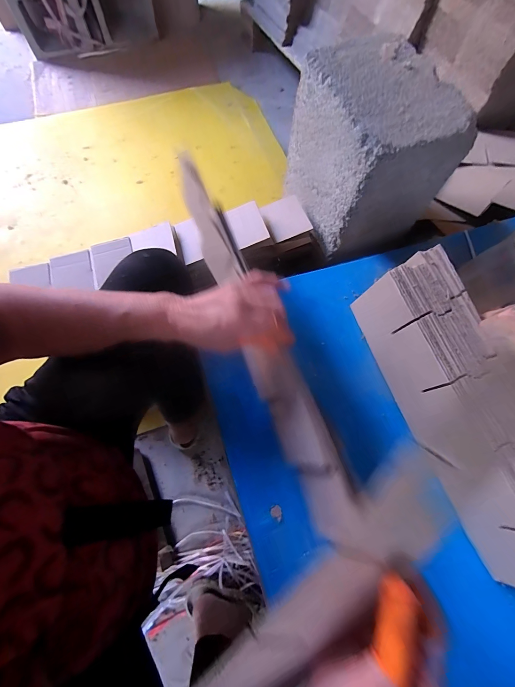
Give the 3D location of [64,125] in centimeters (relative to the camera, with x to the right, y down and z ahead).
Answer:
(-66.5, -75.0, 102.0)

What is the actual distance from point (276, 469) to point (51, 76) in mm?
1590

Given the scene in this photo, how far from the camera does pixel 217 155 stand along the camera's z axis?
1.027 m

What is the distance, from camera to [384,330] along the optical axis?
1.443 feet

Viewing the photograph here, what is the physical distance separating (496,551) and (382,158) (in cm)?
52.5

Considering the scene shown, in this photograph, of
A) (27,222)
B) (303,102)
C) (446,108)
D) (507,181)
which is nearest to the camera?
(446,108)

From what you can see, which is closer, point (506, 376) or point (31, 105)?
point (506, 376)

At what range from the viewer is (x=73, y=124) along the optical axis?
1023mm

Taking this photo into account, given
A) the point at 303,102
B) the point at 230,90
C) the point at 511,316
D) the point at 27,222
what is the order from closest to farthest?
the point at 511,316, the point at 303,102, the point at 27,222, the point at 230,90

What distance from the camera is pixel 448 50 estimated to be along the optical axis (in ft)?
2.261

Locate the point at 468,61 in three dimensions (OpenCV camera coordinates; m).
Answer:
(0.470, -0.628, 0.659)

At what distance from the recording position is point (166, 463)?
0.696 meters

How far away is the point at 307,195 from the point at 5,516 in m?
0.641

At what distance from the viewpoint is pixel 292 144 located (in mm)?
578

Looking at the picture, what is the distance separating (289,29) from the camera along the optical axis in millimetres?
1013

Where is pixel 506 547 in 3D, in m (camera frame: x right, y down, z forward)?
(0.300, 0.246, 0.357)

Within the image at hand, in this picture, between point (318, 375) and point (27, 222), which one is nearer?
point (318, 375)

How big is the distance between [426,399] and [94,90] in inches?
59.54

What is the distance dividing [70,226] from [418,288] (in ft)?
3.184

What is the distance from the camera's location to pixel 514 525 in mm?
345

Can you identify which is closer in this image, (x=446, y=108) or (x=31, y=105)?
(x=446, y=108)

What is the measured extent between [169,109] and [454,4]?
0.878 m

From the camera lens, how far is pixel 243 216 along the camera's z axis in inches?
24.12
